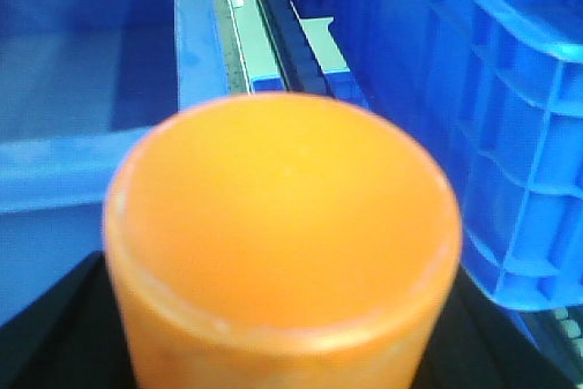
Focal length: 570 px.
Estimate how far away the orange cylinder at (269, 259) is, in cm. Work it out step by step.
True span ≈ 4.5 cm
Edge pixels: (106, 259), (458, 259)
Span in pixels = 458 - 106 = 352 px
Depth = focal length × true span / span in pixels = 570 × 4.5 / 352 = 7.3 cm
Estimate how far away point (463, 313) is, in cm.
8.5
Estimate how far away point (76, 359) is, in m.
0.081
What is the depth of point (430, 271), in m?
0.071
